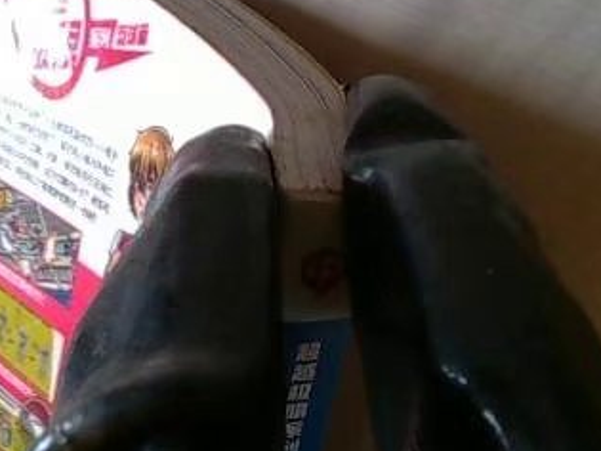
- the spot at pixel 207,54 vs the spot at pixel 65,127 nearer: spot at pixel 207,54
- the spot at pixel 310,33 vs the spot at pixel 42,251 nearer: spot at pixel 310,33
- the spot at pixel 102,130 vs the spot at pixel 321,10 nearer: spot at pixel 321,10
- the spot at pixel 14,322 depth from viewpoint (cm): 19.1
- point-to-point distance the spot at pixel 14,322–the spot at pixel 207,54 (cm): 9.8
